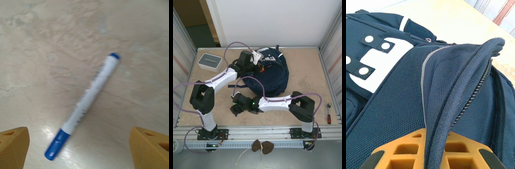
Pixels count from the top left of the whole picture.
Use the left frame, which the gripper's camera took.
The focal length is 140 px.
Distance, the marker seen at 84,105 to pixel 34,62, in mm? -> That's roughly 91 millimeters.
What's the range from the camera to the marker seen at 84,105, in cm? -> Its depth is about 15.4 centimeters.
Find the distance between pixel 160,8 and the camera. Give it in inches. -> Maybe 6.7 inches.
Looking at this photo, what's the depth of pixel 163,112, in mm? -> I'd say 145 millimeters.
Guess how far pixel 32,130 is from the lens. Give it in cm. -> Around 16.5 centimeters.
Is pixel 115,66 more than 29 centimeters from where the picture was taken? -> no
